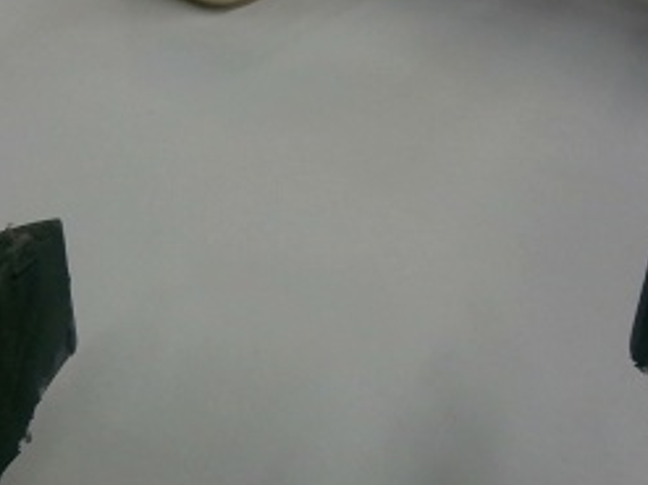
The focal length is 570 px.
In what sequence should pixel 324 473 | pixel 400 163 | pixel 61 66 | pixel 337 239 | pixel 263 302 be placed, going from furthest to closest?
pixel 61 66, pixel 400 163, pixel 337 239, pixel 263 302, pixel 324 473

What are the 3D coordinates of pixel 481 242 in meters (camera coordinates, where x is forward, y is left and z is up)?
(0.208, -0.056, 0.000)

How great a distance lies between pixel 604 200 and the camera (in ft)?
0.763

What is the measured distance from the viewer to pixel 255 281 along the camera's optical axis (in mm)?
183

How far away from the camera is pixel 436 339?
176mm

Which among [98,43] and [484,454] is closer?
[484,454]

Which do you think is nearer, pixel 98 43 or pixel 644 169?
pixel 644 169

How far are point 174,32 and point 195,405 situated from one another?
21.2cm

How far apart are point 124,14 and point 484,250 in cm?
22.9

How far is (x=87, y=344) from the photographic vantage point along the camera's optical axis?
6.32 inches

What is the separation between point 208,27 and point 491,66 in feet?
0.498

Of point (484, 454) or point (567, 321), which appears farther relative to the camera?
point (567, 321)

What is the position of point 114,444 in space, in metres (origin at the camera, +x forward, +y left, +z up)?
(0.142, 0.053, -0.051)

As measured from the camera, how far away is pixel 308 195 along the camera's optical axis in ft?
0.706

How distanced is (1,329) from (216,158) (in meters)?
0.161

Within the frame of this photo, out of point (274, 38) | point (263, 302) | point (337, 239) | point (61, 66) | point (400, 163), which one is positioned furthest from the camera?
point (274, 38)

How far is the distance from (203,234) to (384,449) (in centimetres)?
9.2

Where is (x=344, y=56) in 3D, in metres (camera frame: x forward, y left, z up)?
(0.292, -0.010, 0.096)

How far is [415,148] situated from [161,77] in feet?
0.400

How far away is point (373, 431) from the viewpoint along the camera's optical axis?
0.153 meters

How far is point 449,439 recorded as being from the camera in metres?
0.155

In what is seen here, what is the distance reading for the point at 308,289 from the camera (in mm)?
184

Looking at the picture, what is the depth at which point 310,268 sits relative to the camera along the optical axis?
190mm
